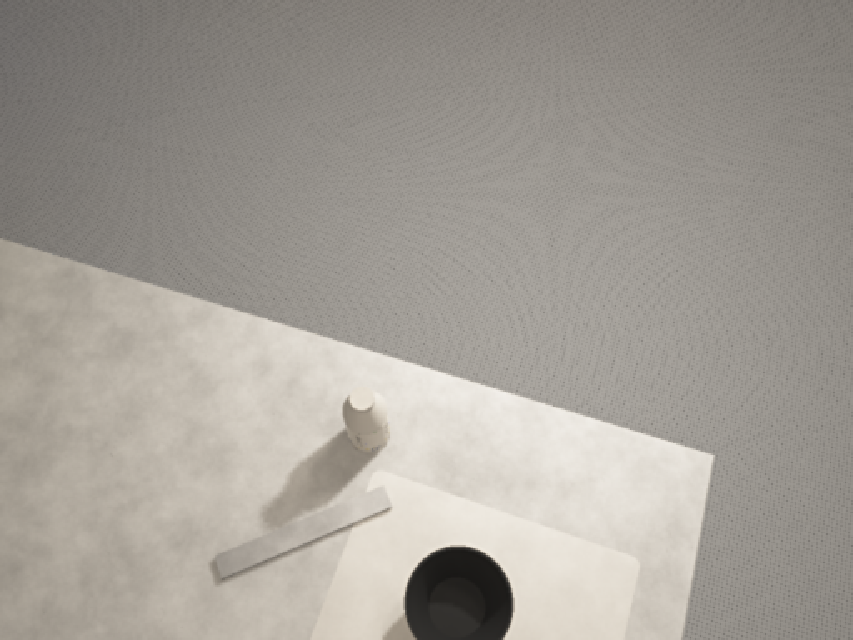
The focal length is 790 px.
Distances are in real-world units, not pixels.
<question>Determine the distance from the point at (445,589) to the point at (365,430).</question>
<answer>~22.2 centimeters</answer>
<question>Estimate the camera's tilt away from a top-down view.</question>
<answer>~25°</answer>
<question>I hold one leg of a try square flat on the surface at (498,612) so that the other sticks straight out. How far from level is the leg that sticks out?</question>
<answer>~24°</answer>
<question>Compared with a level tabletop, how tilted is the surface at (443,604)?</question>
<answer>~0°</answer>
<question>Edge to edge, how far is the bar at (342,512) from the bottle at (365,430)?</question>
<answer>~4.7 centimeters</answer>
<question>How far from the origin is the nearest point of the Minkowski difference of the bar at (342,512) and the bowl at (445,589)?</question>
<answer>~10.0 centimeters</answer>
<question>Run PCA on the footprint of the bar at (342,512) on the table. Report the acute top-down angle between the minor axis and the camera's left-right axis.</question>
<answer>~67°</answer>
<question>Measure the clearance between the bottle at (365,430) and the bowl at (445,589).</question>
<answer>~15.9 centimeters</answer>
